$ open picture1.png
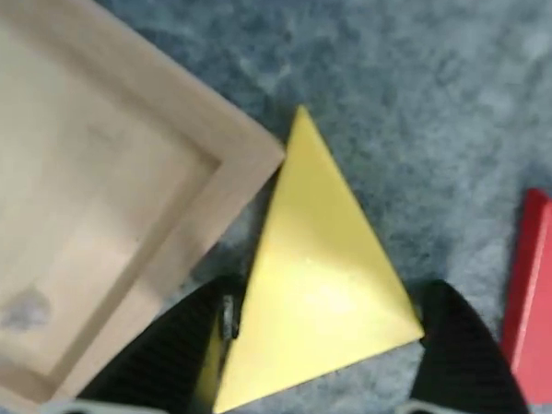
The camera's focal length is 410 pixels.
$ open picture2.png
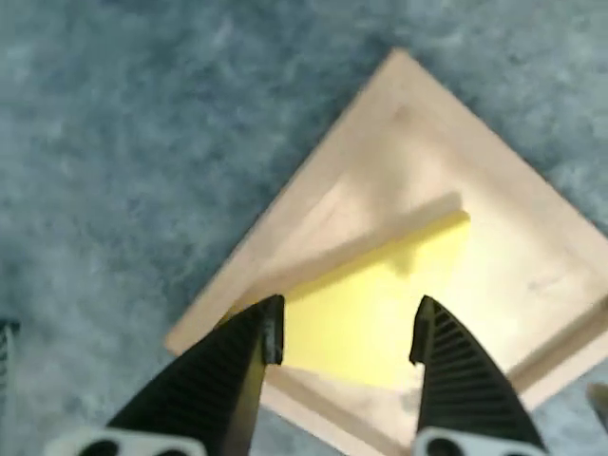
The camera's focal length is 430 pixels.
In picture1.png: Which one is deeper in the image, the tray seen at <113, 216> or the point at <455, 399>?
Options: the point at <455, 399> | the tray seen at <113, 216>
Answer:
the tray seen at <113, 216>
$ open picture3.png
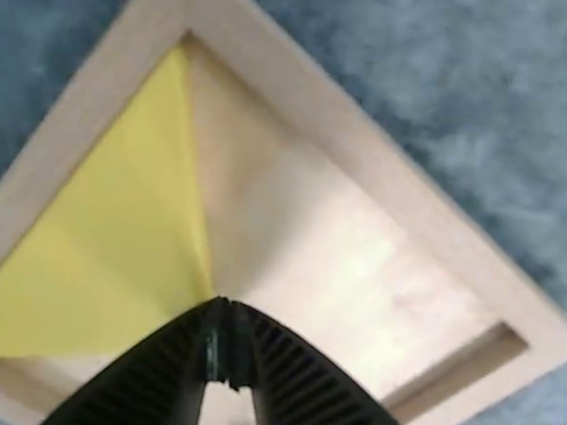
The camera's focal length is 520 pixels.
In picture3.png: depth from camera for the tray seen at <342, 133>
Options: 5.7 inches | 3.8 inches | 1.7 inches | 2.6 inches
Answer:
3.8 inches
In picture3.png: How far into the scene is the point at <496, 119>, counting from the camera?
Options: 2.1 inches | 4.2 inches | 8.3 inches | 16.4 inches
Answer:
4.2 inches
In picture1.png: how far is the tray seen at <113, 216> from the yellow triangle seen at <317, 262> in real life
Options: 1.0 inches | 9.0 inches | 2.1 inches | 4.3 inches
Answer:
2.1 inches
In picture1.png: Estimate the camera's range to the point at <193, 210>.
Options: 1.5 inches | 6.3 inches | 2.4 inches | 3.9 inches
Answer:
3.9 inches
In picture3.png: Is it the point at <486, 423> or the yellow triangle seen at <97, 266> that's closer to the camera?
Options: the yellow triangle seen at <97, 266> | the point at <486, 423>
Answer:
the yellow triangle seen at <97, 266>
